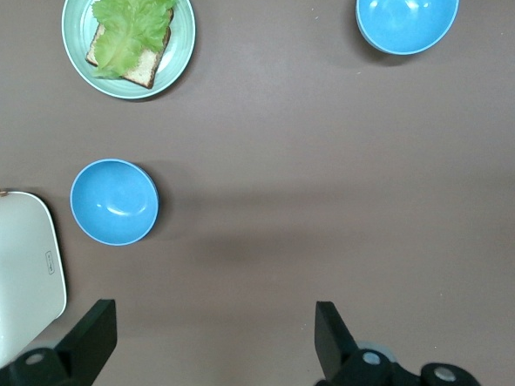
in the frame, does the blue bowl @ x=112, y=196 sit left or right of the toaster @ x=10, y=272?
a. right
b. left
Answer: a
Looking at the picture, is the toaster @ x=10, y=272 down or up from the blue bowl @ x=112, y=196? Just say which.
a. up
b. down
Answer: b
